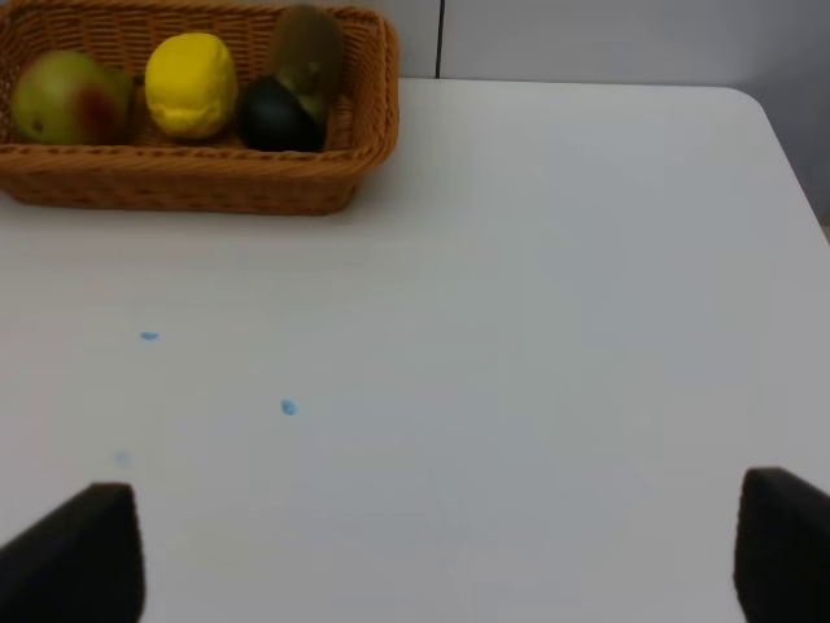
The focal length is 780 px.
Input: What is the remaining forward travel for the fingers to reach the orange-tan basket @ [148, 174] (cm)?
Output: 38.7 cm
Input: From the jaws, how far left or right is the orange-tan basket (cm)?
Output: 16.9 cm to the left
